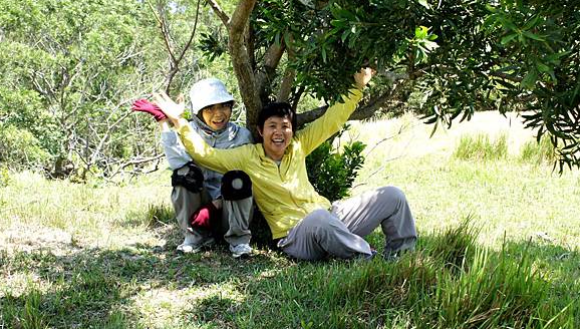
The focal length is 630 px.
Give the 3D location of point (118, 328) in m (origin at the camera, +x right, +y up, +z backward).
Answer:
(-0.81, -0.78, -2.98)

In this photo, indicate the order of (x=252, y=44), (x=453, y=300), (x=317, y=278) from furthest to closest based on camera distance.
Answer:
(x=252, y=44) > (x=317, y=278) > (x=453, y=300)

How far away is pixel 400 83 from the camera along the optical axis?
3.93 meters

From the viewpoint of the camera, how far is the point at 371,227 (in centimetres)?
422

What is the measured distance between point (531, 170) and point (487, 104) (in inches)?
244

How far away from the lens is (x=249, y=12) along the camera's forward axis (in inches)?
130

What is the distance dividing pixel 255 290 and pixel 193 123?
4.49 ft

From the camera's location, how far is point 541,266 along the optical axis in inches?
165

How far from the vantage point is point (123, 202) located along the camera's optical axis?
5.94 metres

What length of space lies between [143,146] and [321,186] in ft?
30.6

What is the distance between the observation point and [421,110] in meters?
3.39

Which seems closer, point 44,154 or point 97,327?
point 97,327

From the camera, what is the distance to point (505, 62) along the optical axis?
2656 mm

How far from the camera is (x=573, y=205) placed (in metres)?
6.77

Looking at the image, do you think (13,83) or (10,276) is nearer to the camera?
(10,276)

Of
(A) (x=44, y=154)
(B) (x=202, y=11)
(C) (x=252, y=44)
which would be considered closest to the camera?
(C) (x=252, y=44)

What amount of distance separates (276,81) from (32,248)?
2.18 meters

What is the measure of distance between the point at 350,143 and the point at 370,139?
20.6ft

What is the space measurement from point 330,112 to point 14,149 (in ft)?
34.0

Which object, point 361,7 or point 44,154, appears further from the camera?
point 44,154

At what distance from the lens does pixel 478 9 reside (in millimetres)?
2791

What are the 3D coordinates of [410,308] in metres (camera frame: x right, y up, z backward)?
(0.60, -0.71, -3.08)

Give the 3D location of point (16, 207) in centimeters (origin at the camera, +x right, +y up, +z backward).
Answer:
(-226, -35, -519)
